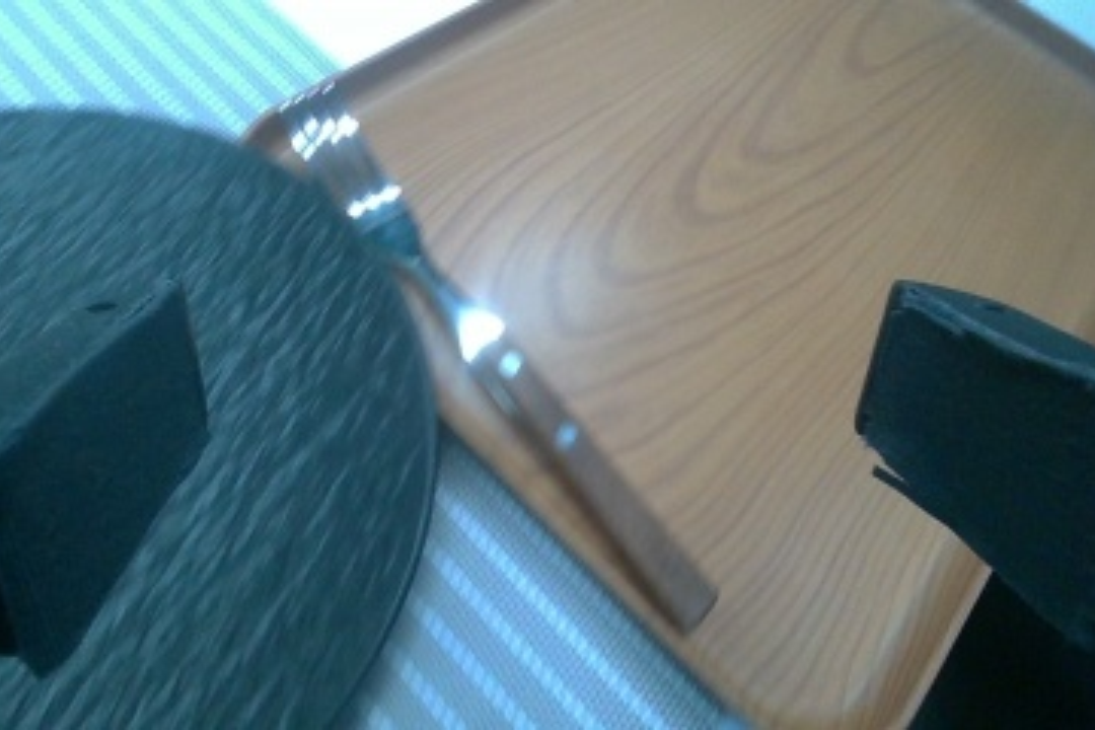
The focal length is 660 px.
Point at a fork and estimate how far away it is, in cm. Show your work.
Position in the image: (320, 129)
Opposite edges: (296, 99), (696, 624)
Span in pixels = √((696 - 296)² + (624 - 99)²) = 660 px
Real span ≈ 21.3 cm
Depth = focal length · real span / span in pixels = 660 · 21.3 / 660 = 21.3 cm
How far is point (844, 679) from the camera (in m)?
0.184
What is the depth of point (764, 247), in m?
0.249
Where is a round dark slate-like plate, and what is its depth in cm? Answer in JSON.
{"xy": [25, 211], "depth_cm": 19.2}
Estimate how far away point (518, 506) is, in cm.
19.4
